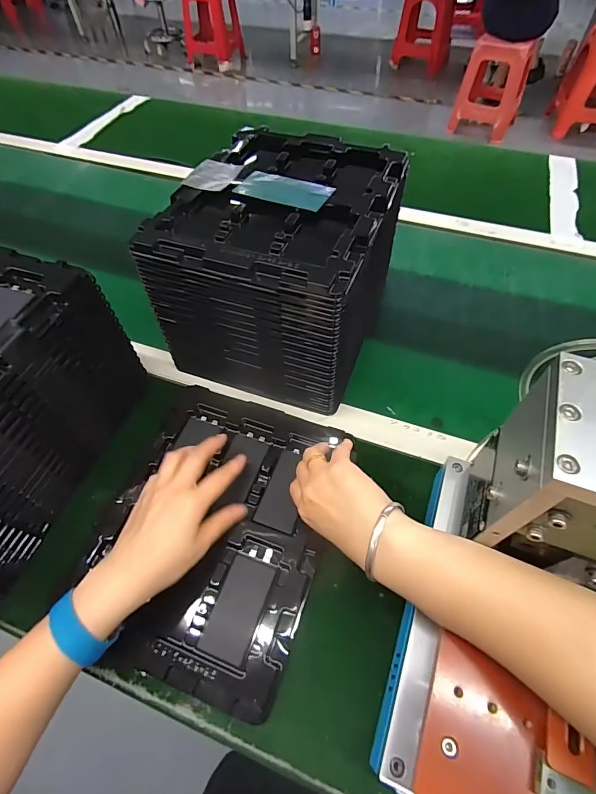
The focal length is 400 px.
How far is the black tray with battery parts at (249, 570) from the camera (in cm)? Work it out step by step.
Edges: (251, 404), (164, 683)
Real span ≈ 29.8 cm
Apparent span = √((251 - 164)² + (683 - 404)²) = 292 px
Distance = focal length × real span / apparent span = 400 × 29.8 / 292 = 40.8 cm
